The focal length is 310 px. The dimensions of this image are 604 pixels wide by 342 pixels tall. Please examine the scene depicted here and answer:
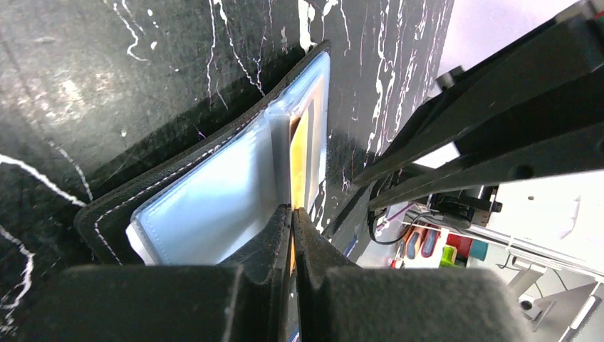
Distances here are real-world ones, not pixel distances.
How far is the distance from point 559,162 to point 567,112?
0.91 inches

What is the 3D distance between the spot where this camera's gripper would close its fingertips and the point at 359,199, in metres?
0.250

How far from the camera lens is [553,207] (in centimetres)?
37.5

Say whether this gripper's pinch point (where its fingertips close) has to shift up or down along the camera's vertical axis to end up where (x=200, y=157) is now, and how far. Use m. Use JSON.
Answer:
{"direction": "up", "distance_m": 0.024}

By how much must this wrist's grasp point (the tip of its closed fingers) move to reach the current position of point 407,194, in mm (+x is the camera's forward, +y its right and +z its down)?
(28, 66, -6)

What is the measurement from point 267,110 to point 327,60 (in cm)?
6.1

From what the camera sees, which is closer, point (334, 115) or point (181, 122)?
point (181, 122)

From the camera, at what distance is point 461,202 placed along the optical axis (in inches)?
16.30

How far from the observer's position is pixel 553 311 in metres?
0.745

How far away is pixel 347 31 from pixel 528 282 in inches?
33.84

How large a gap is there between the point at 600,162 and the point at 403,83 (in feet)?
0.940

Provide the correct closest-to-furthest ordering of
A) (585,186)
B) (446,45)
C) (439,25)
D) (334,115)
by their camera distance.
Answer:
1. (334,115)
2. (585,186)
3. (439,25)
4. (446,45)

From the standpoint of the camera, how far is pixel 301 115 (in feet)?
0.477

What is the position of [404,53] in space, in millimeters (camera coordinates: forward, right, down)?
(357, 126, -141)

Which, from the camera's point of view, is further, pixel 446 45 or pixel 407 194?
pixel 446 45

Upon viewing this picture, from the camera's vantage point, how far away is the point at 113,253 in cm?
9.8

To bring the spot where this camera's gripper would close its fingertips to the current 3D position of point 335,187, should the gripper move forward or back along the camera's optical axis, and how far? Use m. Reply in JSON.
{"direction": "forward", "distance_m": 0.134}

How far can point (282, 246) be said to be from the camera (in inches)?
3.65

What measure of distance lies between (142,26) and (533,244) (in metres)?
0.876

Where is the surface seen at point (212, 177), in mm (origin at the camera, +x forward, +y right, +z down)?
(117, -32, 1)

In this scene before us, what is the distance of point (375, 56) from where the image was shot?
276 millimetres

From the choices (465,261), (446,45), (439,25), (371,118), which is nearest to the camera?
(371,118)

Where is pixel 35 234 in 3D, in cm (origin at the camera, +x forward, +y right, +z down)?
(8.3, -7.2, 1.7)

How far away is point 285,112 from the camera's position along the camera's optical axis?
13.6cm

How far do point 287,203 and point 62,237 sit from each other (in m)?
0.090

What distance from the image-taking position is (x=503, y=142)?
0.518 feet
